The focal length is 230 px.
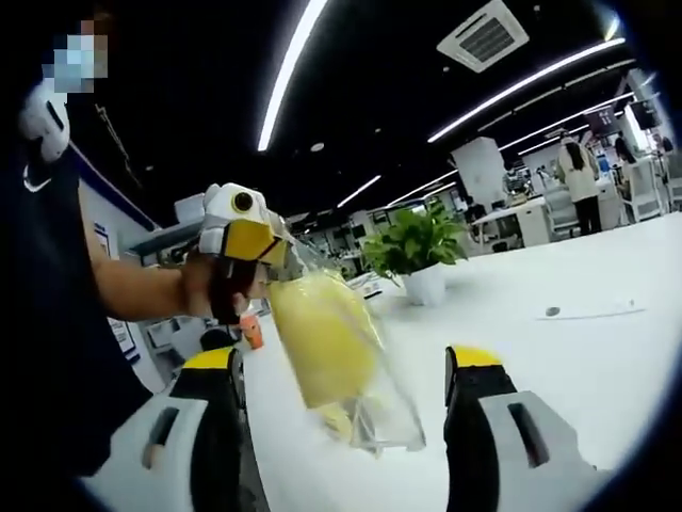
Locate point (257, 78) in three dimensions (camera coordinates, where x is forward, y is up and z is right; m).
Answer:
(1.628, 1.750, -0.861)

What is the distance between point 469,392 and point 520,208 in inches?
123.61

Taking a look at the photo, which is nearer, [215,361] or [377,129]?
[215,361]

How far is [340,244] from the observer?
5.408m

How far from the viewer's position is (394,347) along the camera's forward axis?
1.714ft

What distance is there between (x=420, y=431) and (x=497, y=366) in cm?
25.6

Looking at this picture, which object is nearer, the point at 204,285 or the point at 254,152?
the point at 204,285

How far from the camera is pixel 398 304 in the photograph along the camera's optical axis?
84.2cm

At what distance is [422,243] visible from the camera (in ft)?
2.193

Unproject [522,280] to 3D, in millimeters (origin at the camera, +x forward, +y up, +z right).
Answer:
(519, -84, 548)

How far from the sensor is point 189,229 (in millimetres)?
1965

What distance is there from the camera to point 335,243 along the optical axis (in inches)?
213.20

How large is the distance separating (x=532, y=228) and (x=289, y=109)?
134.42 inches

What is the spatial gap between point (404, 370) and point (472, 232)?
12.959ft

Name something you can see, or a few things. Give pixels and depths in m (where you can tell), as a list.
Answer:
- yellow silicone block [325,336]
- potted plant [416,251]: 0.649 m
- clear plastic bag [378,412]

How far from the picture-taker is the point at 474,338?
39.7cm

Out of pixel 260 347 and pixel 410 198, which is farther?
pixel 410 198

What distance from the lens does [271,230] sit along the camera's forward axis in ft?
0.438
